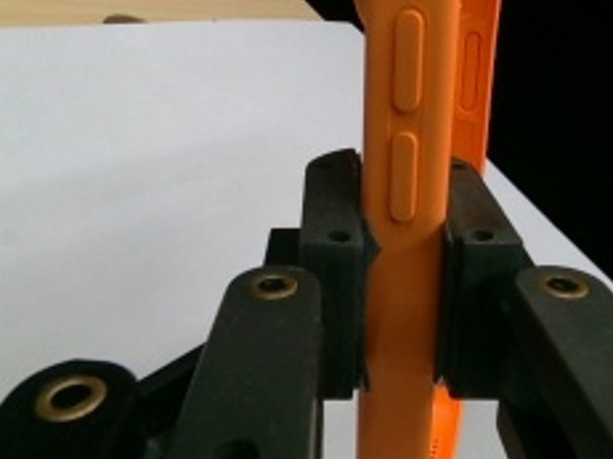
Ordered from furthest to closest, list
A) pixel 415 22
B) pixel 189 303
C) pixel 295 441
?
pixel 189 303
pixel 415 22
pixel 295 441

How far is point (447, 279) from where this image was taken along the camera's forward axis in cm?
8.4

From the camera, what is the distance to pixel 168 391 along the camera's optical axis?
0.236 feet

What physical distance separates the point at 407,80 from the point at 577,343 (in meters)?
0.04

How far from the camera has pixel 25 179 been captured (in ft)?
0.95

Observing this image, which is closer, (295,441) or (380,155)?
(295,441)

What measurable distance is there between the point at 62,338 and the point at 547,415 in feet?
0.73

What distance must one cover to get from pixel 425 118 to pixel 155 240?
0.801ft

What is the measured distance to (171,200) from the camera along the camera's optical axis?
0.33 meters

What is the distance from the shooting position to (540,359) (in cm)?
6.6

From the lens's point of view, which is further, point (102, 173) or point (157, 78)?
point (157, 78)

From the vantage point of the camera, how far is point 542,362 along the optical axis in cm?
6.5

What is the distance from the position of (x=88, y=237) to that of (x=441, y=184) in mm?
239

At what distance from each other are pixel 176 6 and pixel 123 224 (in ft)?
0.88

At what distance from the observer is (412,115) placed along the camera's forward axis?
0.08m

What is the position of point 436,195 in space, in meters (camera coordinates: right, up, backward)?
(0.019, 0.005, -0.083)

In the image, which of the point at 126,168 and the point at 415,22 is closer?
the point at 415,22

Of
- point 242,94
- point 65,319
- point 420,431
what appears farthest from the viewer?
point 242,94

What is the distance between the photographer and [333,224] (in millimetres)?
85

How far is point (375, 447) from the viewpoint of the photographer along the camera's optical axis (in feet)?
0.32

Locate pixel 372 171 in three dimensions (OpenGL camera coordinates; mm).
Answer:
(10, 9, -83)

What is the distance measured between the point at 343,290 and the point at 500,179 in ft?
1.59

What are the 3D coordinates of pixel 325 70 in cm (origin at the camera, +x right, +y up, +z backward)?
(1.7, 14.1, -50.3)
